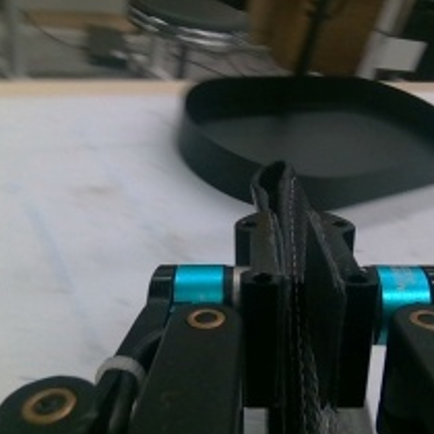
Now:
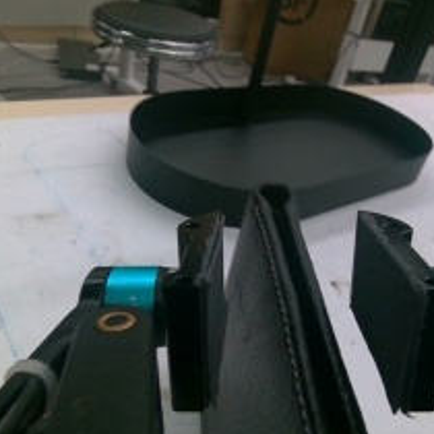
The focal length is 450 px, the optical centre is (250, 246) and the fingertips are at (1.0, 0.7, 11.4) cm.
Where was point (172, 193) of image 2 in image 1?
[224, 175]
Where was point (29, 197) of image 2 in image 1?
[86, 171]
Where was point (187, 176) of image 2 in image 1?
[241, 159]
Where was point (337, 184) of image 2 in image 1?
[376, 176]
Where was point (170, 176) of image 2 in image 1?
[224, 159]
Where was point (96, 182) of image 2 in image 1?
[146, 161]
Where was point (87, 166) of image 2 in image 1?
[137, 145]
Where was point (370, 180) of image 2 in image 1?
[407, 174]
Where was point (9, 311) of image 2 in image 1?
[76, 277]
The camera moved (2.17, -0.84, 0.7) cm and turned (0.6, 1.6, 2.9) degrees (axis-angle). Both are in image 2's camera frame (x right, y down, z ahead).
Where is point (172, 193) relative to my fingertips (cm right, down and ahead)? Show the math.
In image 1: (224, 175)
Lens distortion: small
Without the rotation = (224, 175) rotated by (-0.6, -1.6, -2.9) degrees = (208, 181)
Shift in x = 208 - 172 = 36 px
Pixels from centre = 208 - 250 = -42 px
Depth = (focal length * move right - pixels from centre * move ahead) / shift = (450 * 2.17 - (-42) * 0.7) / 36 = (976.5 - (-29.4)) / 36 = 1005.9 / 36 = 27.9 cm
Right of the camera = (x - centre x) * depth / focal length = (172 - 250) * 27.9 / 450 = -4.8 cm
Down from the camera = (y - centre y) * depth / focal length = (193 - 246) * 27.9 / 450 = -3.3 cm
Offset = (right, down, depth) - fingertips = (-4.8, -3.3, 27.9) - (1.0, 0.7, 11.4) = (-5.8, -4.0, 16.5) cm
Would the fingertips close on that exact spot? no
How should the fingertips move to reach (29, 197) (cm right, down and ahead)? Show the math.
In image 1: (86, 171)
Lens distortion: small
Without the rotation = (86, 171) rotated by (-0.6, -1.6, -2.9) degrees = (68, 184)
Shift in x = 68 - 29 = 39 px
Pixels from centre = 68 - 250 = -182 px
Depth = (focal length * move right - pixels from centre * move ahead) / shift = (450 * 2.17 - (-182) * 0.7) / 39 = (976.5 - (-127.4)) / 39 = 1103.9 / 39 = 28.3 cm
Right of the camera = (x - centre x) * depth / focal length = (29 - 250) * 28.3 / 450 = -13.9 cm
Down from the camera = (y - centre y) * depth / focal length = (197 - 246) * 28.3 / 450 = -3.1 cm
Offset = (right, down, depth) - fingertips = (-13.9, -3.1, 28.3) - (1.0, 0.7, 11.4) = (-14.9, -3.8, 16.9) cm
Would the fingertips close on that exact spot? no
